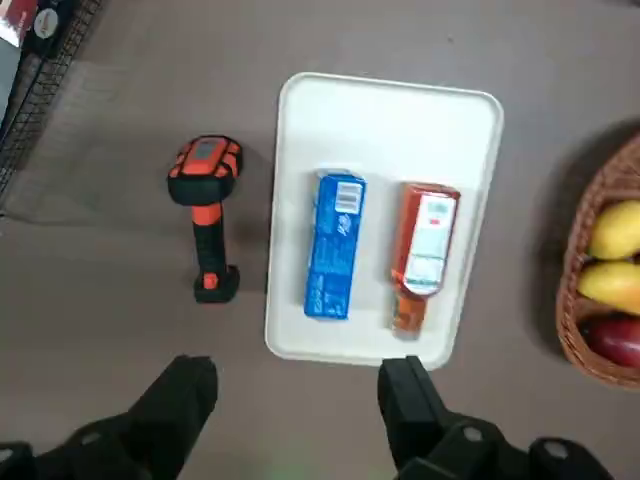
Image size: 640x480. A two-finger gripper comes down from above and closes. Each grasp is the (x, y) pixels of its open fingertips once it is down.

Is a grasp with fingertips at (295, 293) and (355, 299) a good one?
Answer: No

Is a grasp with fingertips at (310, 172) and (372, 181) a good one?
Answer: No

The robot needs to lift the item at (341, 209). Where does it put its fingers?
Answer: [[303, 240], [362, 247]]

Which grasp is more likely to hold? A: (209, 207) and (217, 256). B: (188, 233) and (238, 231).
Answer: B

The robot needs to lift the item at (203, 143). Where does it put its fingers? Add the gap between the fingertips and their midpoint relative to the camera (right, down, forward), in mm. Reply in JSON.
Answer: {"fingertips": [[189, 224], [236, 219]], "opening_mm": 55, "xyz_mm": [-127, -26, 445]}

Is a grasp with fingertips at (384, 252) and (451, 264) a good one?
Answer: Yes

